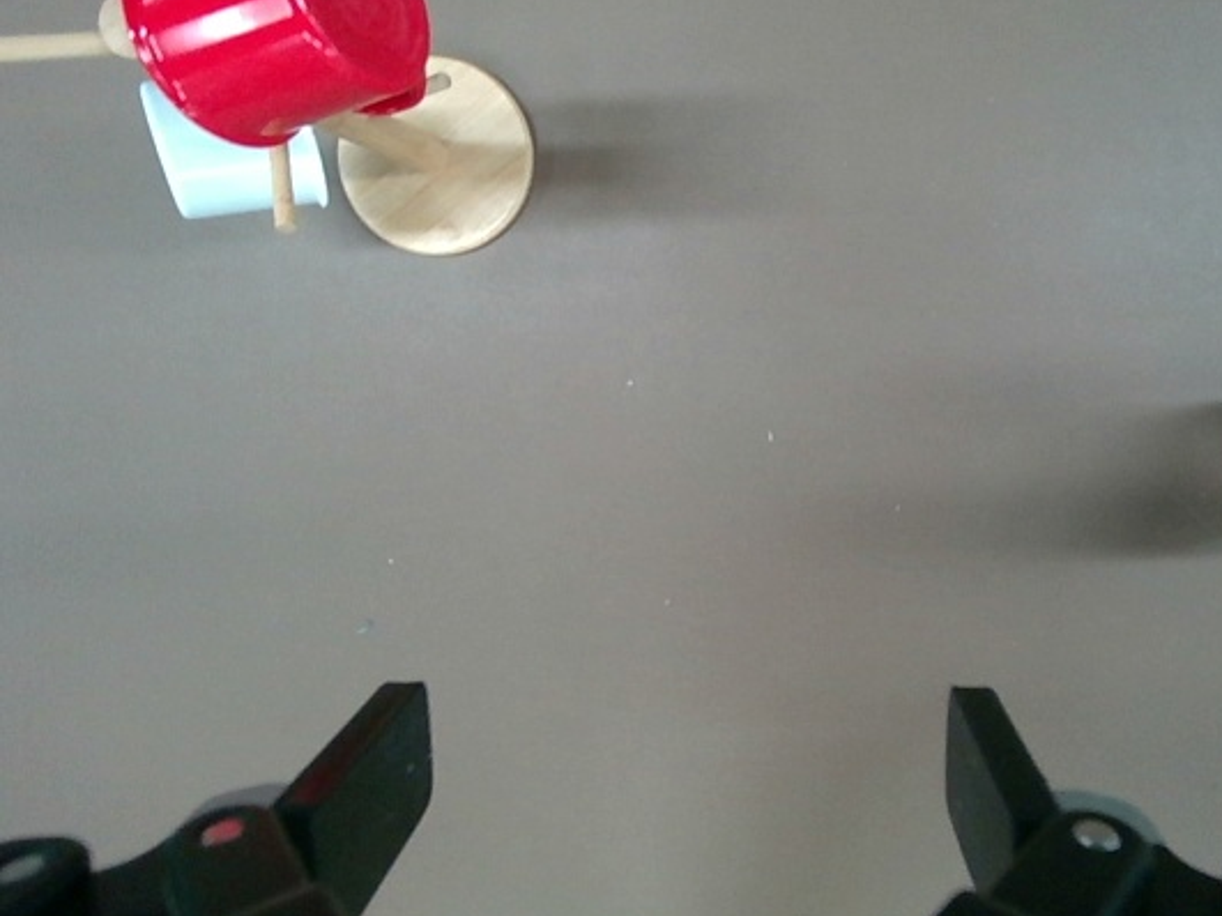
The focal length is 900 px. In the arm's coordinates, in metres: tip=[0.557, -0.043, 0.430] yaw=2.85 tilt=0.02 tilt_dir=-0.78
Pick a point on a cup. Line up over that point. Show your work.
Cup: pixel (279, 14)
Spot straight below the gripper: (740, 444)
Offset right in the image ≈ -0.134 m
Offset up in the image ≈ 0.177 m
Image right, in the arm's axes = (cos(yaw), sin(yaw)) = (cos(2.85), sin(2.85)) = (-0.958, 0.287)
Image up, in the arm's axes = (-sin(yaw), cos(yaw)) = (-0.287, -0.958)
Move = offset right × image right + offset up × image up = -0.134 × (-0.958, 0.287) + 0.177 × (-0.287, -0.958) = (0.078, -0.208) m
New position = tip + move = (0.557, -0.043) + (0.078, -0.208) = (0.635, -0.251) m
Length of the move = √(0.078² + (-0.208)²) = 0.222 m
Lined up already (within 0.02 m)? 0.222 ≥ 0.02, so no
